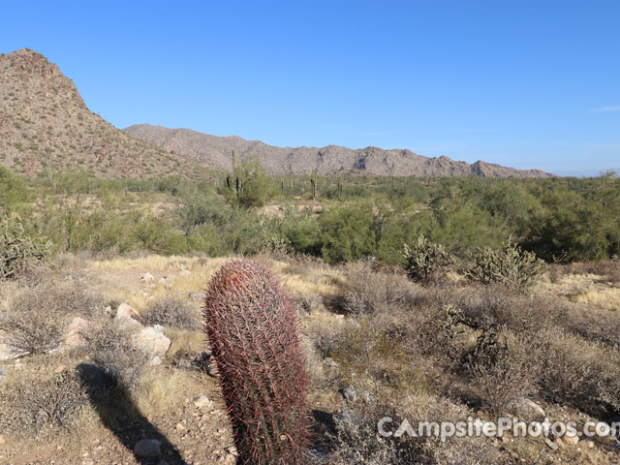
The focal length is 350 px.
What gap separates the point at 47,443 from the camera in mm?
3182

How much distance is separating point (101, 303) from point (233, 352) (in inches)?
216

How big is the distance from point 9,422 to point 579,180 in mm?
51455

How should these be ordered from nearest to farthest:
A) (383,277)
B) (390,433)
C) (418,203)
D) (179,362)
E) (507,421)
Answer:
(390,433)
(507,421)
(179,362)
(383,277)
(418,203)

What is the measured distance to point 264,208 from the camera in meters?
25.9

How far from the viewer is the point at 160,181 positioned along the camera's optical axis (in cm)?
3450

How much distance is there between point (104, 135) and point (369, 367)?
45526mm

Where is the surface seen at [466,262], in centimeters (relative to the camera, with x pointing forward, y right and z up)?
(1080, 476, -90)

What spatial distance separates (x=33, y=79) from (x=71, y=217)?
137ft

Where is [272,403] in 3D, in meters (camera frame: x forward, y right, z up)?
(1.95, -0.21, -0.95)

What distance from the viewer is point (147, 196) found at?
2316cm

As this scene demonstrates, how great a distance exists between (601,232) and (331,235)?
9211mm

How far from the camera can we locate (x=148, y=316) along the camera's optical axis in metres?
6.23

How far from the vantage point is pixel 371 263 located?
33.4 ft

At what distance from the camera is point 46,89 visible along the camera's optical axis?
1606 inches

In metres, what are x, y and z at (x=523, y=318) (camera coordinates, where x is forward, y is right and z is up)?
(5.17, 3.10, -1.25)

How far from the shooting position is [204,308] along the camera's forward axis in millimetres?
2085

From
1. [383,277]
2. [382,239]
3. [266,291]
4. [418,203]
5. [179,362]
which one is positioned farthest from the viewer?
[418,203]

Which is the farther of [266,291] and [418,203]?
[418,203]

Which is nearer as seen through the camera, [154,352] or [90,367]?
[90,367]

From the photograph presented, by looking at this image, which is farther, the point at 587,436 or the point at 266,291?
the point at 587,436

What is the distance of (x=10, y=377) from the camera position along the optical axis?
4.04m

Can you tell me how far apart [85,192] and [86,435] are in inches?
904
